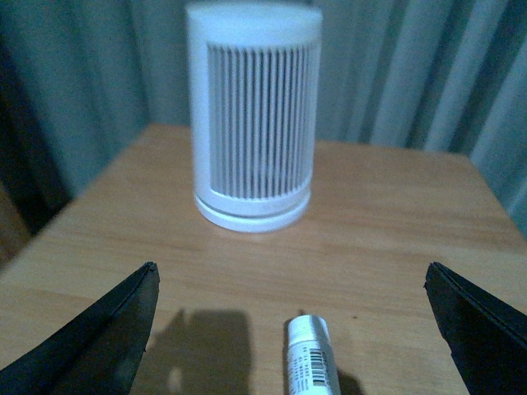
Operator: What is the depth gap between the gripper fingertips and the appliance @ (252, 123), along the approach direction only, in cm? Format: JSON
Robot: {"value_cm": 18.0}
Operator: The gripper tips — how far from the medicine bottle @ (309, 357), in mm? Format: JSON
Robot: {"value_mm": 118}
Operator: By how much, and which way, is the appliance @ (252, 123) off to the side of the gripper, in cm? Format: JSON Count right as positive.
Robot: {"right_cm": -1.8}
